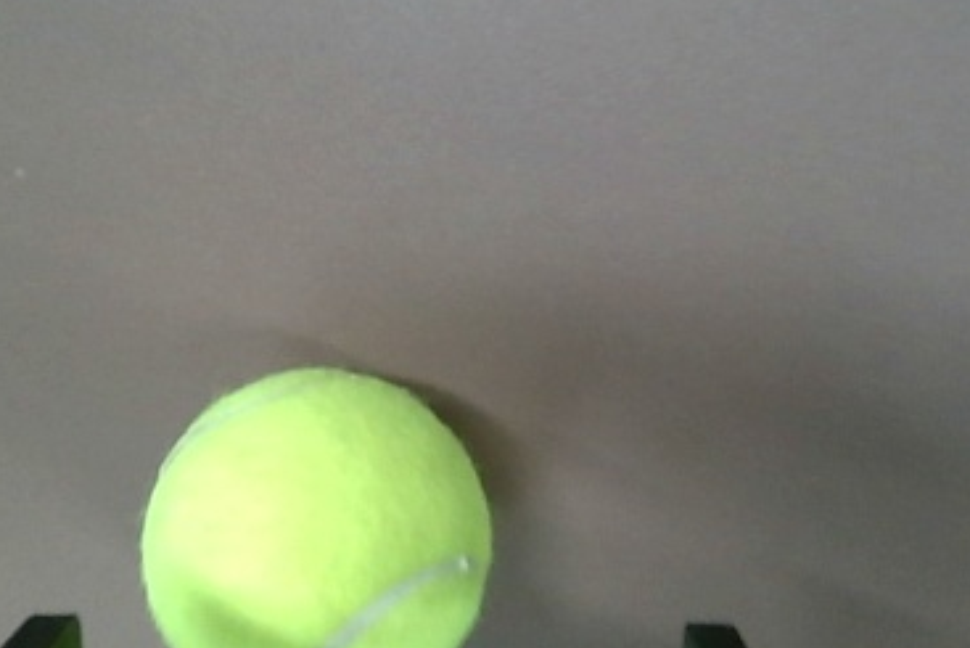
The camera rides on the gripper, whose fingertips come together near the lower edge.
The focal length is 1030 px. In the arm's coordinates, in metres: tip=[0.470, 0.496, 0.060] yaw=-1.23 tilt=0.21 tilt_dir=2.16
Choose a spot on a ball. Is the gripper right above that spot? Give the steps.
Ball: pixel (313, 546)
Where the gripper would land: (391, 643)
Gap right in the image ≈ -0.009 m
Gap up in the image ≈ 0.020 m
Image right, in the arm's axes = (cos(yaw), sin(yaw)) = (cos(-1.23), sin(-1.23)) = (0.334, -0.942)
Image up, in the arm's axes = (-sin(yaw), cos(yaw)) = (0.942, 0.334)
Move = gap right × image right + gap up × image up = -0.009 × (0.334, -0.942) + 0.020 × (0.942, 0.334) = (0.016, 0.015) m
New position = tip + move = (0.470, 0.496) + (0.016, 0.015) = (0.486, 0.511) m
Distance to move = √(0.016² + 0.015²) = 0.022 m
Lined up (within 0.02 m)? 0.022 ≥ 0.02, so no
